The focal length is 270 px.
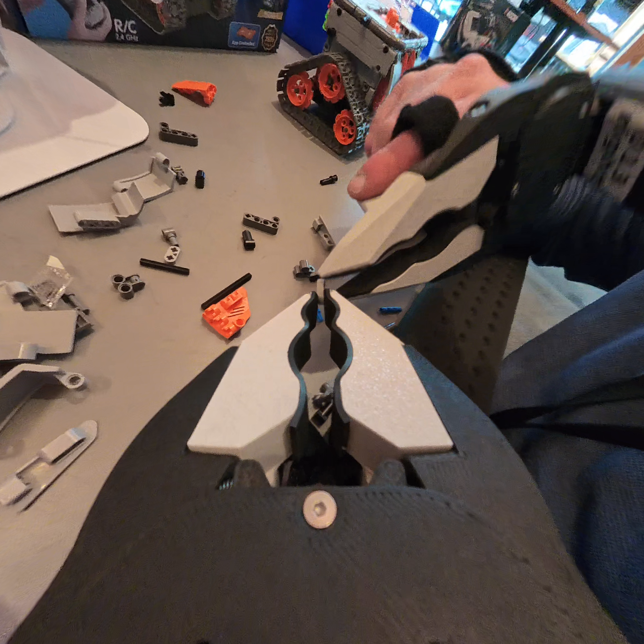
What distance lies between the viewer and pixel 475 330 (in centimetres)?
25.9

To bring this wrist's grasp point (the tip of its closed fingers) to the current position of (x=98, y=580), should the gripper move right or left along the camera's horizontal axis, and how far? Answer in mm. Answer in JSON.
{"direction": "left", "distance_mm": 34}

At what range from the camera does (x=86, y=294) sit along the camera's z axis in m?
0.168

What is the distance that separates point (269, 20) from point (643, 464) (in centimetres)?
61.1

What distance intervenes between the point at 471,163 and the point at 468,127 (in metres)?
0.015

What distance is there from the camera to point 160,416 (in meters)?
0.071

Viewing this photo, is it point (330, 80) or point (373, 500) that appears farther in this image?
point (330, 80)

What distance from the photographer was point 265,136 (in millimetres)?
315

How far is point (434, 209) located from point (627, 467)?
0.185 meters

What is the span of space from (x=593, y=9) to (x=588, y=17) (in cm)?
3.3

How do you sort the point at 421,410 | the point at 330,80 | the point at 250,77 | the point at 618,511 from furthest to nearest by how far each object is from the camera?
the point at 250,77 → the point at 330,80 → the point at 618,511 → the point at 421,410

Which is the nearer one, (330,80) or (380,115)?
(380,115)

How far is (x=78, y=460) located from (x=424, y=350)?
0.750 ft

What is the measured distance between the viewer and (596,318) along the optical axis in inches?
9.48

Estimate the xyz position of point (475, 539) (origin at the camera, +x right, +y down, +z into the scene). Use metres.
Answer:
(0.026, 0.037, 0.045)

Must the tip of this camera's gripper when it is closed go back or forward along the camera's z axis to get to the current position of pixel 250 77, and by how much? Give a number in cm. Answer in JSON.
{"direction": "forward", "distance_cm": 21.2}

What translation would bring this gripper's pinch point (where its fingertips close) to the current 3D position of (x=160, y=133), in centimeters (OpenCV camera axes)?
(-15.0, -15.9, 9.9)

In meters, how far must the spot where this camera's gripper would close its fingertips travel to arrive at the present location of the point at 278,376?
0.077

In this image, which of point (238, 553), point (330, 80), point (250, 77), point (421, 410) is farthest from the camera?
point (250, 77)

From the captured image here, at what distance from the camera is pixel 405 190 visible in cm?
12.6

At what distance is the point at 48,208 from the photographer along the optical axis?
0.589 ft

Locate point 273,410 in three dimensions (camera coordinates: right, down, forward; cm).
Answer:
(-1.3, 2.4, 7.2)

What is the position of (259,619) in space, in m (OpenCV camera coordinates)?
(-0.009, 0.042, 0.038)

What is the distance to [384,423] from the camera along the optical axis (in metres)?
0.068

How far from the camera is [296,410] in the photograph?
0.237ft

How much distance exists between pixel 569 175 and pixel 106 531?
25.0cm

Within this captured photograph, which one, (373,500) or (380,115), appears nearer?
(373,500)
